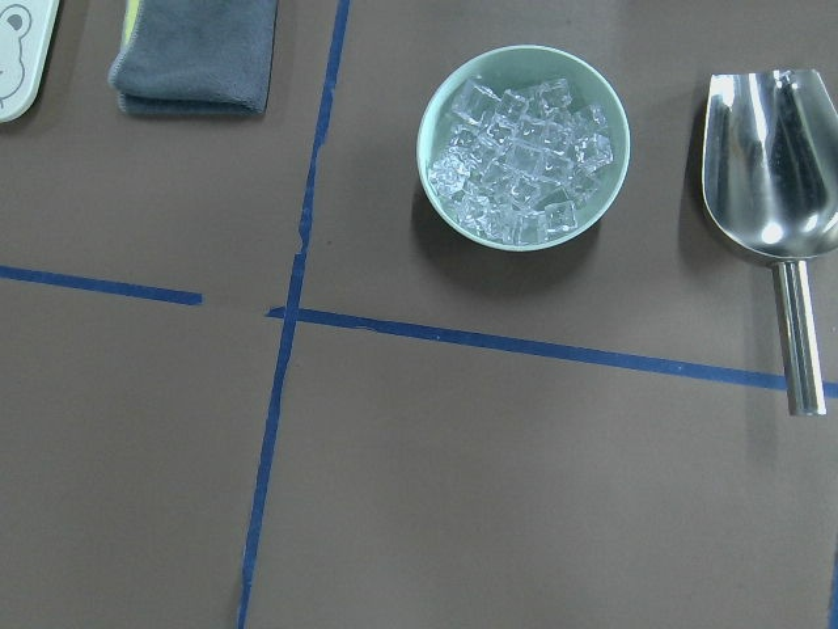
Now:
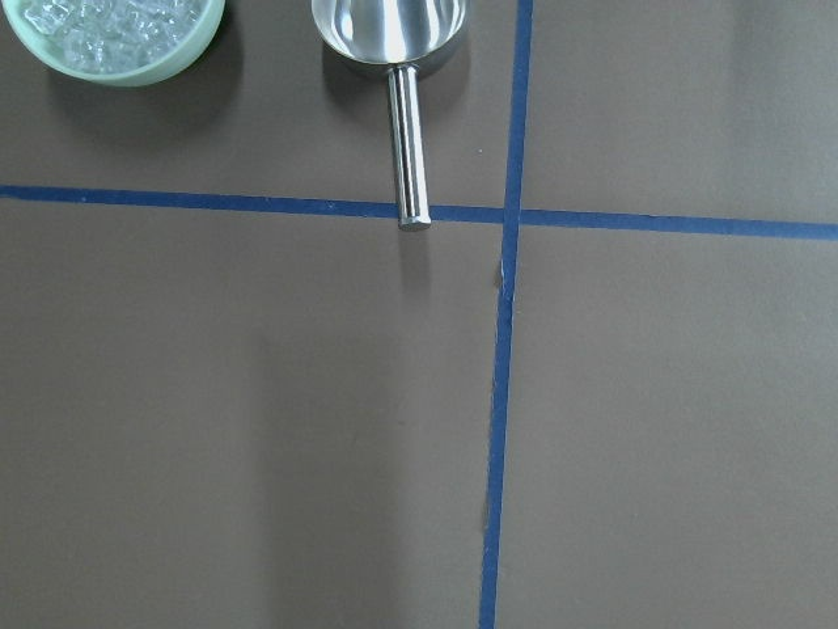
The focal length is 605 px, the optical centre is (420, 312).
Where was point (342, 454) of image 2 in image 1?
[676, 609]
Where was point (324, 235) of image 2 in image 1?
[670, 394]
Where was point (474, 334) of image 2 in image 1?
[819, 507]
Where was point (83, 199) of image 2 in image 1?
[436, 337]
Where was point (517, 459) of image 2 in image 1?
out of view
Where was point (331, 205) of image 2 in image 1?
[680, 366]
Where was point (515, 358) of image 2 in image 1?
out of view
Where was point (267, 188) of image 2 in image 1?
[617, 344]
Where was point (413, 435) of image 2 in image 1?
[750, 600]
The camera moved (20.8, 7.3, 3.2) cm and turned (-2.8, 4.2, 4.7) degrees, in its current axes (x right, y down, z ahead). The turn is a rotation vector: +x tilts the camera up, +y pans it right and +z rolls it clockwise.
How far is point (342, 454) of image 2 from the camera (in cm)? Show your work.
In image 1: (676, 609)
Lens distortion: small
Corrected for the turn = (676, 609) rotated by (2.8, -4.2, -4.7) degrees = (641, 546)
Disparity in x = 641 - 342 = 299 px
Pixels from centre = 641 - 420 = 221 px
Depth = (focal length * move right - pixels from centre * move ahead) / disparity = (605 * 20.8 - 221 * 3.2) / 299 = (12584 - 707.2) / 299 = 11876.8 / 299 = 39.7 cm
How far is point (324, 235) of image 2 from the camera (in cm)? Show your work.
In image 1: (670, 394)
Lens distortion: small
Corrected for the turn = (670, 394) rotated by (2.8, -4.2, -4.7) degrees = (623, 344)
Disparity in x = 623 - 324 = 299 px
Pixels from centre = 623 - 420 = 203 px
Depth = (focal length * move right - pixels from centre * move ahead) / disparity = (605 * 20.8 - 203 * 3.2) / 299 = (12584 - 649.6) / 299 = 11934.4 / 299 = 39.9 cm
